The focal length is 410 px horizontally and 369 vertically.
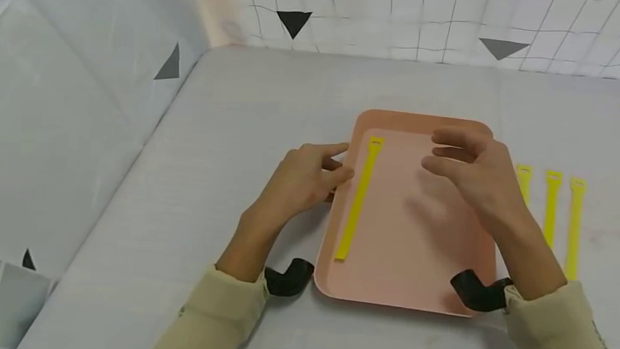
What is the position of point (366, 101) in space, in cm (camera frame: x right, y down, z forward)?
(8.2, -12.0, 59.5)

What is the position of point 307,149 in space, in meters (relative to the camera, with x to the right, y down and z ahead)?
(-0.003, -0.031, 0.455)

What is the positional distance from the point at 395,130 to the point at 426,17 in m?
0.189

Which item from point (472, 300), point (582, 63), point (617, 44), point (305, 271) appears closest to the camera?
point (472, 300)

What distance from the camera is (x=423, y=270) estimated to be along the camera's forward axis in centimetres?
45.5

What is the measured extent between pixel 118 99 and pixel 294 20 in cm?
26.5

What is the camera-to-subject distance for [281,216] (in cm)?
41.1

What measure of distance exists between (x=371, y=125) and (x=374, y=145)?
0.031 metres

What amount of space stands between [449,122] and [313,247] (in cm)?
25.9

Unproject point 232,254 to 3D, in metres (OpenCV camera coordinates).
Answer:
(-0.068, 0.079, 0.406)

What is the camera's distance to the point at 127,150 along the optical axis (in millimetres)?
570

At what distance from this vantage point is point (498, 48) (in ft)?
1.873

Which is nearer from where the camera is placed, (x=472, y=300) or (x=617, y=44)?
(x=472, y=300)

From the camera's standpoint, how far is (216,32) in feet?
2.208

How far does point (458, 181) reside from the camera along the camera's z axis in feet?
1.212

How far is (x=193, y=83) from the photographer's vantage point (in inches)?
26.39

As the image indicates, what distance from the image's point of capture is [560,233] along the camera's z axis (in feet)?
1.497

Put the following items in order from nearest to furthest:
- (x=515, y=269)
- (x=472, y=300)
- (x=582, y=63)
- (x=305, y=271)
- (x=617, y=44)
(x=515, y=269)
(x=472, y=300)
(x=305, y=271)
(x=617, y=44)
(x=582, y=63)

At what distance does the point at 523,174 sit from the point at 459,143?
0.529ft

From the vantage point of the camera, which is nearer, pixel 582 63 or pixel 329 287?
pixel 329 287

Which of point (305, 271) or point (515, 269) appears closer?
point (515, 269)

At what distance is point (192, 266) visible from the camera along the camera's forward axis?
1.564ft

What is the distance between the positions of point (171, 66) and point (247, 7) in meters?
0.149
